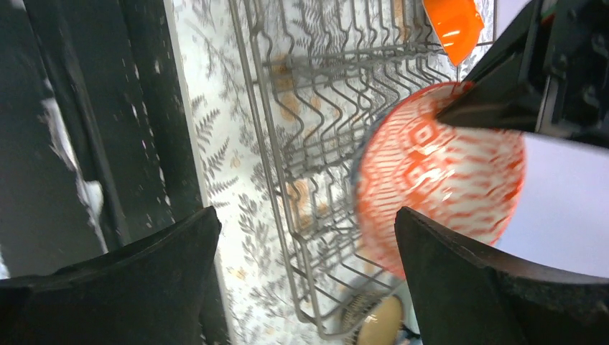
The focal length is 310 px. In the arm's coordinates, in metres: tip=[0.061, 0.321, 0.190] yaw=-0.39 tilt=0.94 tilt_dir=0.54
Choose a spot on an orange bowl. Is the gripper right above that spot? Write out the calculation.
Orange bowl: pixel (440, 169)
Where the gripper would land: (182, 169)
Offset right in the image ≈ 0.116 m
Offset up in the image ≈ 0.010 m
Image right, in the arm's axes = (cos(yaw), sin(yaw)) = (cos(-0.39), sin(-0.39)) = (0.925, -0.380)
Image up, in the arm's axes = (-sin(yaw), cos(yaw)) = (0.380, 0.925)
Move = offset right · image right + offset up · image up = 0.116 · (0.925, -0.380) + 0.010 · (0.380, 0.925) = (0.111, -0.035) m
Goal = tip + move = (0.061, 0.321) + (0.111, -0.035) = (0.172, 0.286) m
Length of the move = √(0.111² + (-0.035)²) = 0.116 m
Lined up (within 0.02 m)? 0.116 ≥ 0.02, so no
